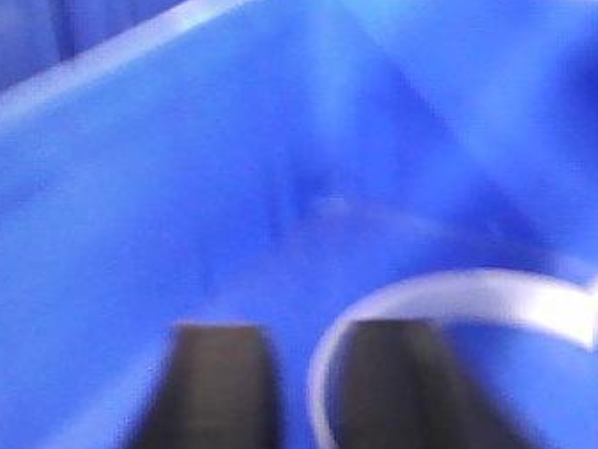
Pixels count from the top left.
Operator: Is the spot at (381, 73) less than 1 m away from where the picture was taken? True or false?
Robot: true
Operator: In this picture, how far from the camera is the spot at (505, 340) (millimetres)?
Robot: about 451 mm
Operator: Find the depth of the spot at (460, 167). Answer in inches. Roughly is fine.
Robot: about 20 in
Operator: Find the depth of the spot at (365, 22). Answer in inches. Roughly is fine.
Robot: about 19 in
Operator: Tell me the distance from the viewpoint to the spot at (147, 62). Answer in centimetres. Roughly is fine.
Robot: about 40 cm
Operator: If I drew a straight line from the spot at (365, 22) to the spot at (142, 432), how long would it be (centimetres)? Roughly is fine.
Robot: about 42 cm
